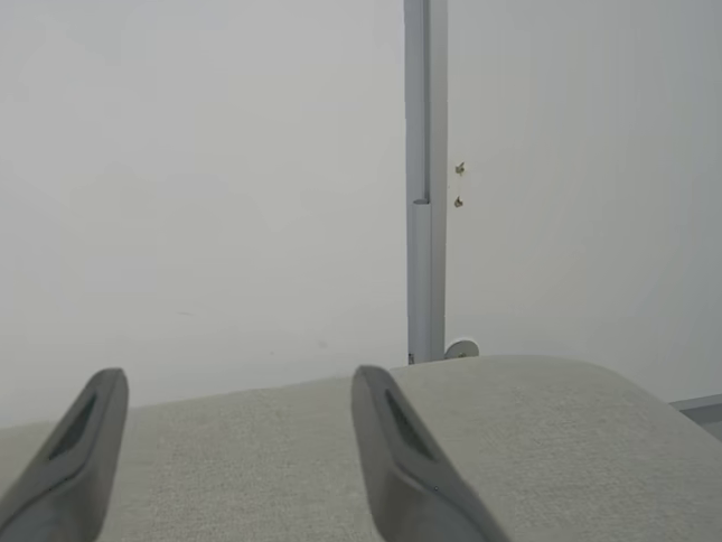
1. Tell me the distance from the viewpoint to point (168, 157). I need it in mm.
Point (168, 157) sits about 539 millimetres away.
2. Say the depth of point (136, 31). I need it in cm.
The depth is 49.8 centimetres.
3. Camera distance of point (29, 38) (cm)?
About 46.6 centimetres.
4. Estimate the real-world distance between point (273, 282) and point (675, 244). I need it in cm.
Around 56.1 centimetres.
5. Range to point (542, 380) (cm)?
The camera is 48.9 centimetres from point (542, 380).
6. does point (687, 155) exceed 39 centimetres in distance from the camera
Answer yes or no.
yes
